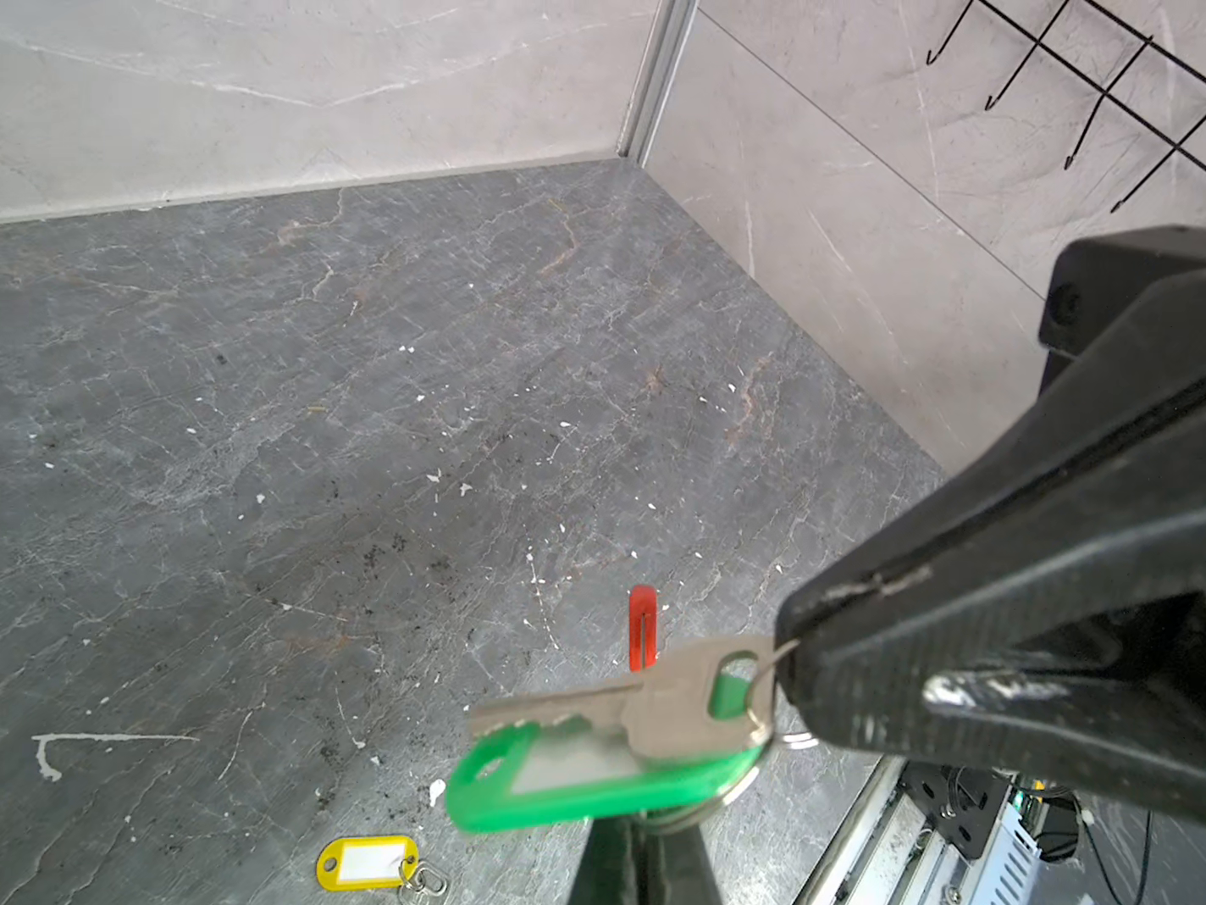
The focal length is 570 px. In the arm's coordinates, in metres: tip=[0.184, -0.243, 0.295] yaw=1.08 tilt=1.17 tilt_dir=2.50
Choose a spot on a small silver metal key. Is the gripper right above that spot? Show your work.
Small silver metal key: pixel (423, 891)
Going straight down, the gripper lands at: (641, 811)
Gap right in the image ≈ -0.026 m
Gap up in the image ≈ 0.013 m (measured in the arm's xy plane; from this camera angle, the point appears below the landing spot)
Image right, in the arm's axes = (cos(yaw), sin(yaw)) = (cos(1.08), sin(1.08)) = (0.471, 0.882)
Image up, in the arm's axes = (-sin(yaw), cos(yaw)) = (-0.882, 0.471)
Move = gap right * image right + gap up * image up = -0.026 * (0.471, 0.882) + 0.013 * (-0.882, 0.471) = (-0.024, -0.017) m
Goal = tip + move = (0.184, -0.243) + (-0.024, -0.017) = (0.160, -0.260) m
Distance to move = sqrt((-0.024)^2 + (-0.017)^2) = 0.029 m
Lined up (within 0.02 m)? 0.029 >= 0.02, so no
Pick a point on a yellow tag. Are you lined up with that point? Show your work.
Yellow tag: pixel (362, 863)
Going straight down, the gripper lands at: (641, 811)
Gap right in the image ≈ -0.061 m
Gap up in the image ≈ 0.024 m (measured in the arm's xy plane; from this camera angle, the point appears below the landing spot)
Image right, in the arm's axes = (cos(yaw), sin(yaw)) = (cos(1.08), sin(1.08)) = (0.471, 0.882)
Image up, in the arm's axes = (-sin(yaw), cos(yaw)) = (-0.882, 0.471)
Move = gap right * image right + gap up * image up = -0.061 * (0.471, 0.882) + 0.024 * (-0.882, 0.471) = (-0.050, -0.042) m
Goal = tip + move = (0.184, -0.243) + (-0.050, -0.042) = (0.134, -0.285) m
Distance to move = sqrt((-0.050)^2 + (-0.042)^2) = 0.065 m
Lined up (within 0.02 m)? 0.065 >= 0.02, so no
